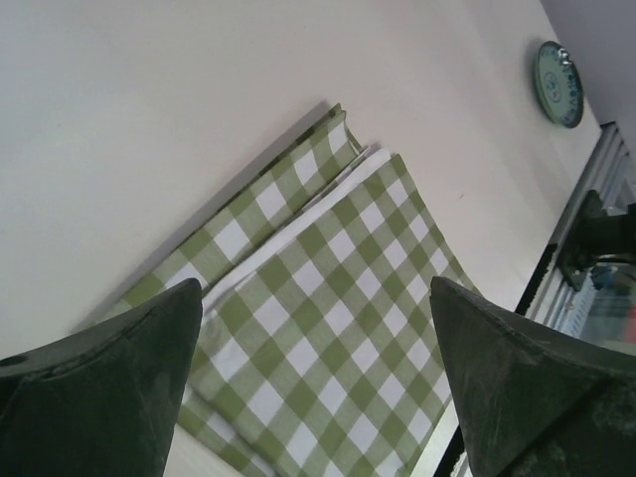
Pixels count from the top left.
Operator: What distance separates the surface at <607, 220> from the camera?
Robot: 608 mm
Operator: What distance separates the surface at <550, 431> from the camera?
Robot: 73 mm
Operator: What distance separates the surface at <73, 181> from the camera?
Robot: 263 mm
